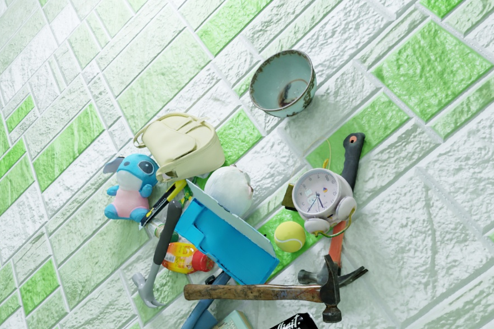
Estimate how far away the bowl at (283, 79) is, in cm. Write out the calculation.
Edge pixels: (283, 50), (282, 117)
Real size across the line of sight ~ 15.5 cm
Size in pixels = sqrt((283 - 282)**2 + (117 - 50)**2) = 67 px
Focal length ~ 510 px
Depth = focal length * real size / size in pixels = 510 * 15.5 / 67 = 118.0 cm
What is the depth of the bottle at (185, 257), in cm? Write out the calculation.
Edge pixels: (166, 254), (214, 264)
Real size across the line of sight ~ 11.8 cm
Size in pixels = sqrt((214 - 166)**2 + (264 - 254)**2) = 49 px
Depth = focal length * real size / size in pixels = 510 * 11.8 / 49 = 122.8 cm
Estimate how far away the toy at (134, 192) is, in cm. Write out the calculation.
Edge pixels: (137, 153), (137, 222)
Real size across the line of sight ~ 18.2 cm
Size in pixels = 222 - 153 = 69 px
Depth = focal length * real size / size in pixels = 510 * 18.2 / 69 = 134.5 cm
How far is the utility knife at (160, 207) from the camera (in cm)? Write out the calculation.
Edge pixels: (139, 225), (185, 179)
Real size across the line of sight ~ 16.5 cm
Size in pixels = sqrt((185 - 139)**2 + (225 - 179)**2) = 65 px
Depth = focal length * real size / size in pixels = 510 * 16.5 / 65 = 129.5 cm
